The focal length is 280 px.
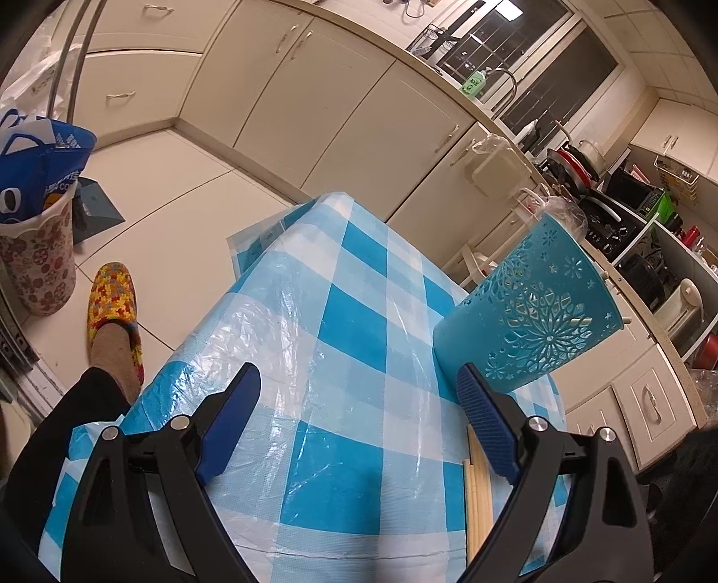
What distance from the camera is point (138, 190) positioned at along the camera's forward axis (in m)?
0.643

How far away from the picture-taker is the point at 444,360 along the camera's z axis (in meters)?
0.237

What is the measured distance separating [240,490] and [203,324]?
0.084 meters

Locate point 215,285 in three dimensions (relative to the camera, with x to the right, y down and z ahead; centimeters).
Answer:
(-37.1, -1.5, 65.8)

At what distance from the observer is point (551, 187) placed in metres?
0.948

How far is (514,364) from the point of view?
19.2cm

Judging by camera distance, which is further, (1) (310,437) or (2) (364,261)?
(2) (364,261)

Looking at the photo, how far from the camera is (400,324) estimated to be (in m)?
0.239

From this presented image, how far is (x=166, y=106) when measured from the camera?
2.529 feet

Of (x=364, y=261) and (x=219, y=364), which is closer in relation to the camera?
(x=219, y=364)

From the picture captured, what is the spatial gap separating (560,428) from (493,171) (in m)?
0.819

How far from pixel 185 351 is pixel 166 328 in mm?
518

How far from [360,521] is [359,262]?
0.211 meters

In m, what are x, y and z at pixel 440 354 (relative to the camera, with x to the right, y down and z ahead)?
(0.077, 0.058, 0.241)

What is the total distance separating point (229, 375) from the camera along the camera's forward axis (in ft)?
0.386

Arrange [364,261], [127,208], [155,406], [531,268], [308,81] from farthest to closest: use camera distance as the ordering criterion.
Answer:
[308,81], [127,208], [364,261], [531,268], [155,406]

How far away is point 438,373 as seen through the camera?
22.8 cm

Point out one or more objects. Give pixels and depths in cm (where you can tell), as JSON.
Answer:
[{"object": "blue bag", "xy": [31, 173]}, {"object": "blue-and-white checked plastic cloth", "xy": [354, 314], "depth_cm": 20.8}, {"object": "curved metal tap", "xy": [514, 86], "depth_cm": 96.1}, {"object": "green soap bottle", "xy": [473, 83], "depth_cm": 111.8}, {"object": "dark barred window", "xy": [552, 58]}]
